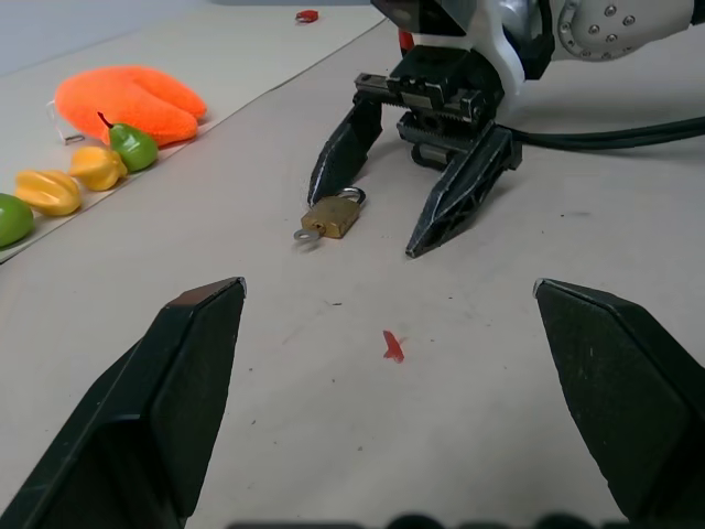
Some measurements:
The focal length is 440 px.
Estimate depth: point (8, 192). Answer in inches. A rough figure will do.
Approx. 12 in.

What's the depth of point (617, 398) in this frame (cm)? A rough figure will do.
Approx. 7 cm.

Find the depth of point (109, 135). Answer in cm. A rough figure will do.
Approx. 31 cm.

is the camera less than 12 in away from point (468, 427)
Yep.

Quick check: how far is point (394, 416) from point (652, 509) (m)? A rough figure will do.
Approx. 0.08 m.

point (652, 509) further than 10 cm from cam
Nope.

